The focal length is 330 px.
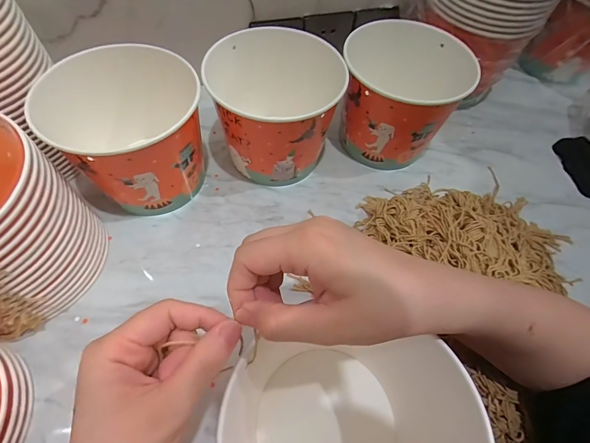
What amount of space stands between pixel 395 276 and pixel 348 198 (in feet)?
0.896

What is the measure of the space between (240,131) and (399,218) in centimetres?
21.2

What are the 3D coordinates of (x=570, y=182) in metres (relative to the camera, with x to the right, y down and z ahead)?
(0.415, -0.059, 0.491)

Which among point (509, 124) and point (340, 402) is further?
point (509, 124)

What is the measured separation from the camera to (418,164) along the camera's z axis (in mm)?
490

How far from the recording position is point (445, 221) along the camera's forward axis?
14.36 inches

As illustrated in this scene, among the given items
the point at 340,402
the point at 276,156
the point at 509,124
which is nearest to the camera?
the point at 340,402

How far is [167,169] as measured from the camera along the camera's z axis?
1.160 feet

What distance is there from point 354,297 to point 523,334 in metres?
0.140

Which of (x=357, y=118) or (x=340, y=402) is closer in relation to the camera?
(x=340, y=402)

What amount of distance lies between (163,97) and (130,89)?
0.040m

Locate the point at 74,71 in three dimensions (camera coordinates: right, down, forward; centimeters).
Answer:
(-24.9, -16.9, 36.7)

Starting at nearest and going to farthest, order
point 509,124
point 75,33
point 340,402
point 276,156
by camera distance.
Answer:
point 340,402 → point 276,156 → point 75,33 → point 509,124

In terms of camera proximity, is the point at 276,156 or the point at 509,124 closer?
the point at 276,156

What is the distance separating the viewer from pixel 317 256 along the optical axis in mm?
176

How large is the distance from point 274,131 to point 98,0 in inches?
11.58

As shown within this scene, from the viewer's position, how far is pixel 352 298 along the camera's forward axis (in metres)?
0.177

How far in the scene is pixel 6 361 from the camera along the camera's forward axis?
29.8 cm

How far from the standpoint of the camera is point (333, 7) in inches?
19.86

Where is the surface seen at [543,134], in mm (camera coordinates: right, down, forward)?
(424, -149, 555)

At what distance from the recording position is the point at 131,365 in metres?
0.186

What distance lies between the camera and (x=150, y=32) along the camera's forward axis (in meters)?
0.445

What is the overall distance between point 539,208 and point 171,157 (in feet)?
1.611
